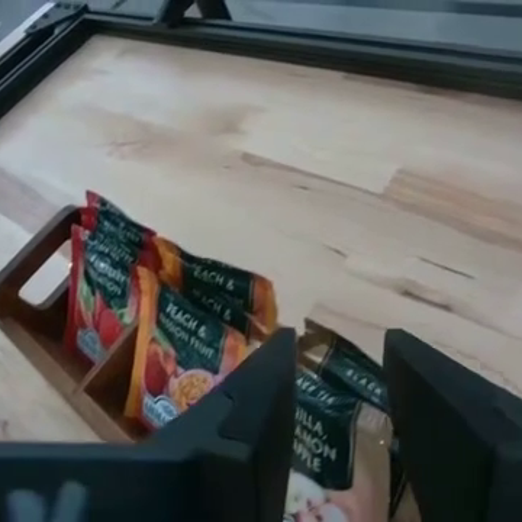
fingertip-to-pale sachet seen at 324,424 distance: 4.8 cm
